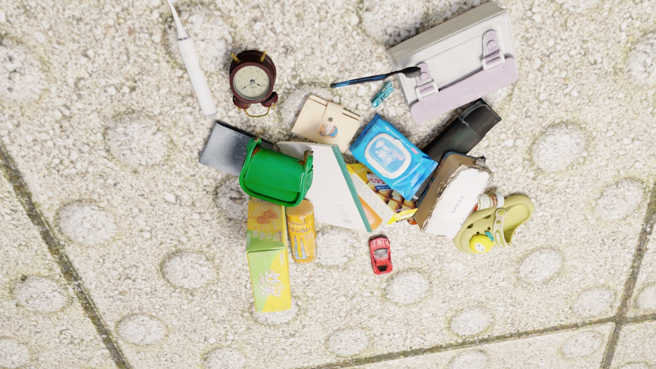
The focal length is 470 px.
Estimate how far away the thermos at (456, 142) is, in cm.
91.1
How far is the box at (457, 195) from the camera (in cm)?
91.0
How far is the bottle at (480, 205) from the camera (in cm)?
99.8
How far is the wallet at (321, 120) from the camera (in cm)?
88.9
